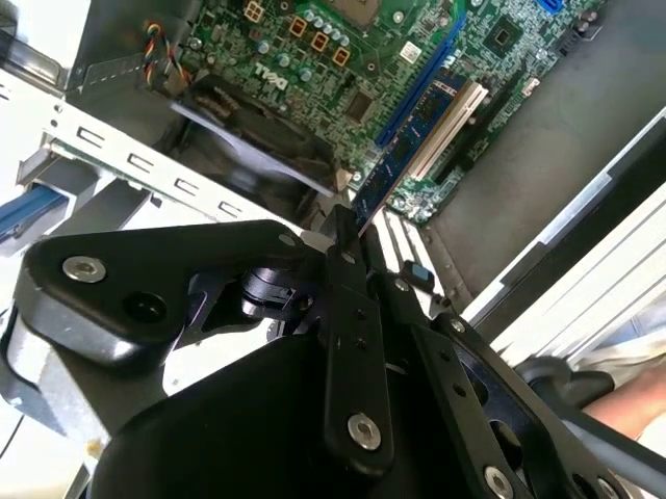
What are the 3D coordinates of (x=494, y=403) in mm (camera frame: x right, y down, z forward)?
(39, 38, 99)

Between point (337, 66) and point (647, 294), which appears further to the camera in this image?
point (647, 294)

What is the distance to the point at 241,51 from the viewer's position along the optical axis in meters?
0.304

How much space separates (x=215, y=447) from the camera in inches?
2.32

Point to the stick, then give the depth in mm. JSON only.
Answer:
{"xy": [401, 156], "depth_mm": 151}

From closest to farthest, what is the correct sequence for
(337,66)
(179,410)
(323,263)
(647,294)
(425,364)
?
(179,410) → (425,364) → (323,263) → (337,66) → (647,294)

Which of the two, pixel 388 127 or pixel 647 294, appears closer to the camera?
pixel 388 127

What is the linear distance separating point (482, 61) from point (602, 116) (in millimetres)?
100

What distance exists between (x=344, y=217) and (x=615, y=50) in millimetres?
248

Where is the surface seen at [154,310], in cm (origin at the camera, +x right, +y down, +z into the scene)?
(-3.1, 1.1, 7.2)

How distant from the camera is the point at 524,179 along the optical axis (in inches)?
11.41

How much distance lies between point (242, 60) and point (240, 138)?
143 millimetres

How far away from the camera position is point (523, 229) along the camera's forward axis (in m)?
0.270

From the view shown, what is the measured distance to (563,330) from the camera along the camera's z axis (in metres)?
0.479

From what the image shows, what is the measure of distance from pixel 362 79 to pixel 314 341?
27.4 cm

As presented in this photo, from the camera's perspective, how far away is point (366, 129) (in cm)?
33.6

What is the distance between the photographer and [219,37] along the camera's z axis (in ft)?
0.975

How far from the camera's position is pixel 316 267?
0.118 m
